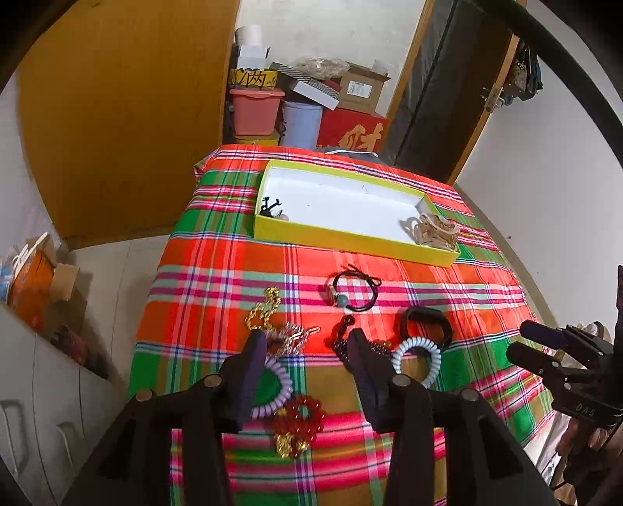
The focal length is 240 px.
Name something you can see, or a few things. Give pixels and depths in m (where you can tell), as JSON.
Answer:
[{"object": "black cord bracelet", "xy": [356, 292]}, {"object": "yellow tray", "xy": [350, 238], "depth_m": 0.266}, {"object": "wooden wardrobe", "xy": [124, 117]}, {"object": "black clip", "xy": [267, 209], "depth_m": 0.277}, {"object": "pale blue coil tie", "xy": [418, 360]}, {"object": "black band", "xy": [426, 325]}]

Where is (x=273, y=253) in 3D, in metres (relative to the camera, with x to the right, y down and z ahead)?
(-0.037, -0.019, 0.258)

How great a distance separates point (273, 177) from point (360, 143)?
1058 millimetres

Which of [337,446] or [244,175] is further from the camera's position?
[244,175]

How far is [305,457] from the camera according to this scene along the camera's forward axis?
139mm

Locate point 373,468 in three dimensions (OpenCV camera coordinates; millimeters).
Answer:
(53, 158, 137)

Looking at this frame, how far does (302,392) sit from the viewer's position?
17.4 centimetres

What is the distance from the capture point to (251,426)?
0.484 feet

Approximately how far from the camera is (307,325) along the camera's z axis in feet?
0.698

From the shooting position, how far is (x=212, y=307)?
203 mm

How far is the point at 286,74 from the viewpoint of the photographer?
73.9cm

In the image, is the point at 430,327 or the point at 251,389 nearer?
the point at 251,389

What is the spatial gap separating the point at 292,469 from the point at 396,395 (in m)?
0.127

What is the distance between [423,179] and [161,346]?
0.602 metres

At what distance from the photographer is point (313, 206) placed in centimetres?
32.5

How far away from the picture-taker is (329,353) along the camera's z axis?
0.200 metres

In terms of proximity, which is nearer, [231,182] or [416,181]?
[231,182]

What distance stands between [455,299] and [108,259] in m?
1.120
